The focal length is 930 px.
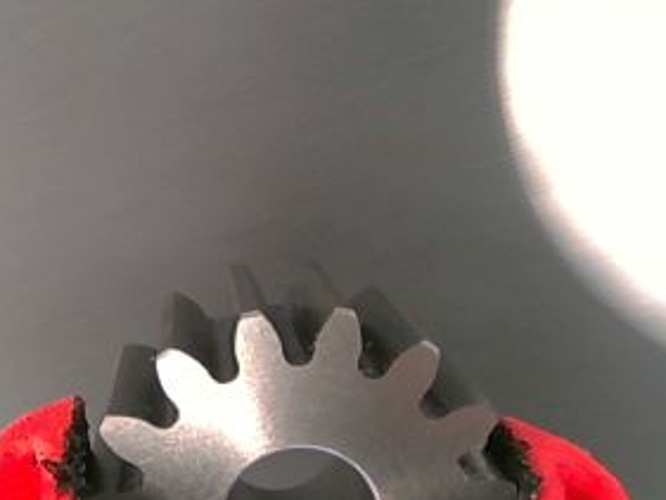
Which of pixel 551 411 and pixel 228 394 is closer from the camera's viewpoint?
pixel 228 394

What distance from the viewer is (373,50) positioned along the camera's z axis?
175 mm

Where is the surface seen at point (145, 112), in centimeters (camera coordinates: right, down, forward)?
(-3.6, -2.6, 17.3)

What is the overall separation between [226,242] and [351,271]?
25mm

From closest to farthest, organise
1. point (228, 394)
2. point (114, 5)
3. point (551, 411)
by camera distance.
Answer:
point (228, 394)
point (114, 5)
point (551, 411)

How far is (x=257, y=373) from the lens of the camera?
8.3 cm

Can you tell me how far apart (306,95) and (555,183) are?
49 millimetres

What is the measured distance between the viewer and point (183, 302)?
0.099 m

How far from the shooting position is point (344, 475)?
93 millimetres

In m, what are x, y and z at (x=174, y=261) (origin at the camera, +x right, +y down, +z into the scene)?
(-0.031, 0.002, 0.178)

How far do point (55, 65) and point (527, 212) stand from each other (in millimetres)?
94

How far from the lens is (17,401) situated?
0.591 feet

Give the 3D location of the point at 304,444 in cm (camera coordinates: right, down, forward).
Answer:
(-0.3, 1.8, 8.5)

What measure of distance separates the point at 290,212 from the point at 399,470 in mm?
98

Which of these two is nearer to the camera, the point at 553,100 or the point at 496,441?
the point at 496,441

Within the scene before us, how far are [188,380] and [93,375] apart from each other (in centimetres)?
10.5

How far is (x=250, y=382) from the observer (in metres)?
0.083

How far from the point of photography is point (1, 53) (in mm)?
168

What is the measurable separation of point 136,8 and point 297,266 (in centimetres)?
5.8

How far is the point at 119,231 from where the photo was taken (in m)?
0.176

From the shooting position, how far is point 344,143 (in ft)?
0.582

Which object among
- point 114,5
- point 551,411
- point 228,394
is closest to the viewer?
point 228,394

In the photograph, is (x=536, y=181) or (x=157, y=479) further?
(x=536, y=181)
